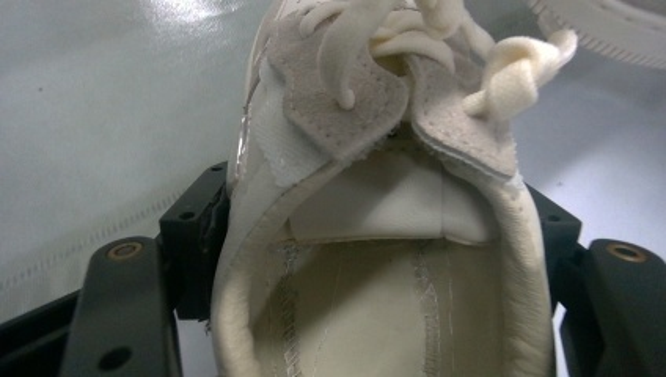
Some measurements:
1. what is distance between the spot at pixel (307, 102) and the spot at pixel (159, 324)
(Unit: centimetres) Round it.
That's roughly 5cm.
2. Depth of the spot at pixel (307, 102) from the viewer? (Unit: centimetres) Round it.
I'd estimate 7cm.
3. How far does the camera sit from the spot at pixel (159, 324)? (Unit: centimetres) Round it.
About 5cm from the camera.
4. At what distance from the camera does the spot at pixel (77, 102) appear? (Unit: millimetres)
Its depth is about 157mm.
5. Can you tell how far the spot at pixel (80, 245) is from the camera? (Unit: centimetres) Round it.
Roughly 13cm.
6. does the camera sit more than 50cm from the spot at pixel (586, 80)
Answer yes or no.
no
